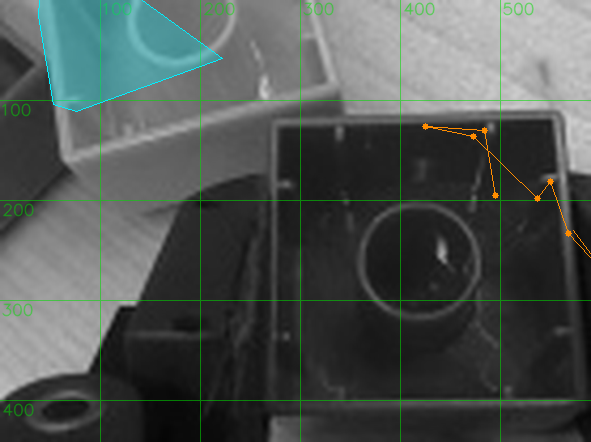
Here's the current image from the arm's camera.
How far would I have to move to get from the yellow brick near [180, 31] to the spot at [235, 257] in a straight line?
Roughly 4.2 centimetres in a straight line.

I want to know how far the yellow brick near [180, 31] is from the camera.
Depth: 11.1 centimetres.

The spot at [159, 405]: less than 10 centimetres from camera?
Yes

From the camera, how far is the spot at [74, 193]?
That's 12.7 centimetres.

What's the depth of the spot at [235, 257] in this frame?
About 7.9 centimetres.

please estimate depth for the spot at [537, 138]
It's 8.8 centimetres away.

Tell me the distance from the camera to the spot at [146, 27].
I'd estimate 10.8 centimetres.

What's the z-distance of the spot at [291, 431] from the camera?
Depth: 11.0 centimetres.

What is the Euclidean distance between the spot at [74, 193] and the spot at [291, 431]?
Straight line: 4.4 centimetres.

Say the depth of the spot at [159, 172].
I'd say 10.8 centimetres.

